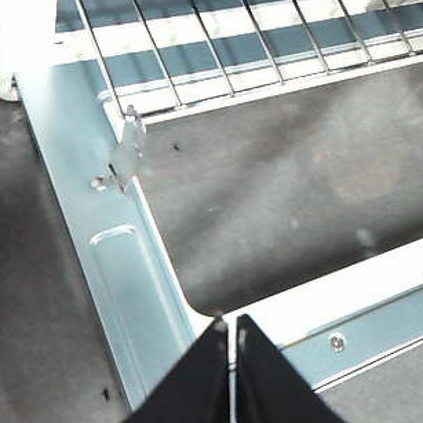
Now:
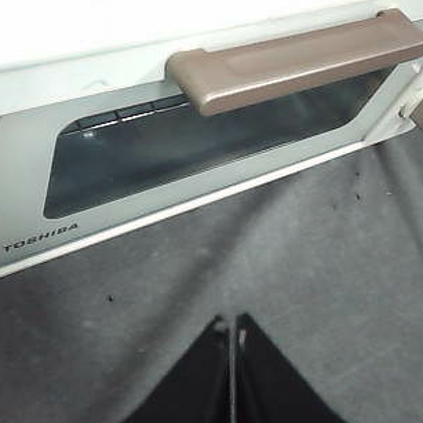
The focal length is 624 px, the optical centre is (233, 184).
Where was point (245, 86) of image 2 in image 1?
out of view
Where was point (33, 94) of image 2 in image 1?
out of view
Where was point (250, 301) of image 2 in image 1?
[342, 173]
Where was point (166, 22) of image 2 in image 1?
out of view
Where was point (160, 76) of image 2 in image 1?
out of view
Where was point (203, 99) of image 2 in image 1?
out of view
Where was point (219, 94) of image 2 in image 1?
out of view
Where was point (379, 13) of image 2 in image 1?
out of view
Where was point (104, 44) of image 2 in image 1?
out of view
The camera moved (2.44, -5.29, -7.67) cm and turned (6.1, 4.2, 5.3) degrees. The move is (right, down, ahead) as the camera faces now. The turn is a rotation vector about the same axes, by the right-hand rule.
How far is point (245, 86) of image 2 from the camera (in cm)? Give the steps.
Match in image 1: out of view, so can't triangulate
Depth by eye ≈ 25.0 cm
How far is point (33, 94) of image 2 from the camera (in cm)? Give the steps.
Match in image 1: out of view, so can't triangulate
Depth by eye ≈ 22.5 cm
